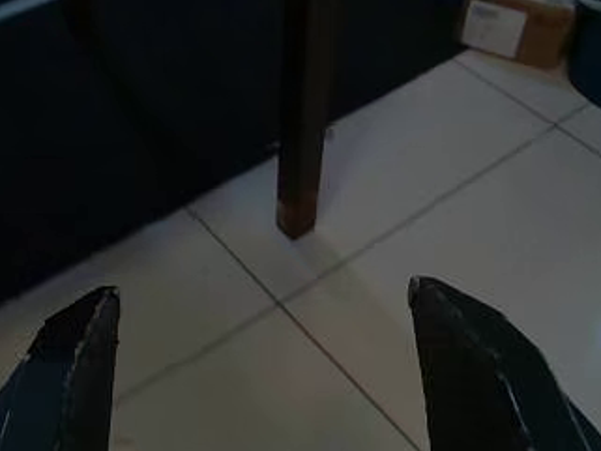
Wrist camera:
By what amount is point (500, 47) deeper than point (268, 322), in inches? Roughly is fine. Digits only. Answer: 13
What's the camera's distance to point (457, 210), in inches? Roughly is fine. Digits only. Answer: 43
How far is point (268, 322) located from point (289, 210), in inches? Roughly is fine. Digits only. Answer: 6
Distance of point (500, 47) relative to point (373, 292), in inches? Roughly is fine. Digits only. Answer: 21
